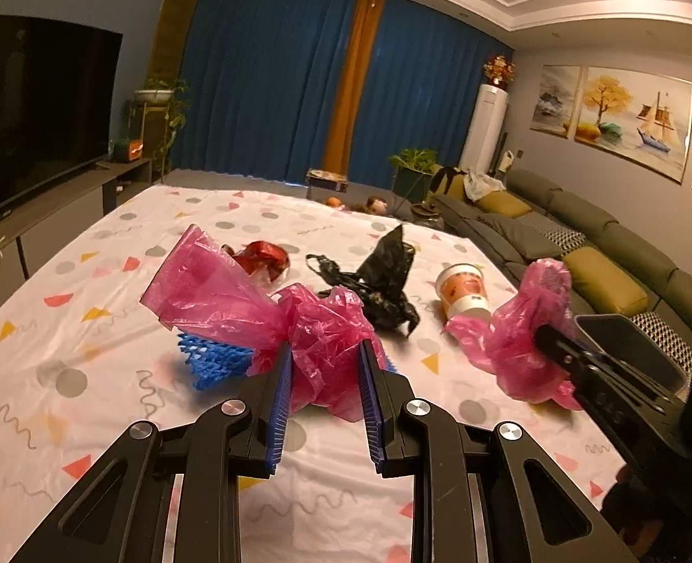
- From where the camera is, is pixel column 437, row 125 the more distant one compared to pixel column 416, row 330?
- yes
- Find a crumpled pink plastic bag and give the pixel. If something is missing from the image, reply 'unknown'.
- column 229, row 302
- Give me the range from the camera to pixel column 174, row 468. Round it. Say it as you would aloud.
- six centimetres
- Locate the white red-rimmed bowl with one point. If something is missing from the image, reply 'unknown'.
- unknown
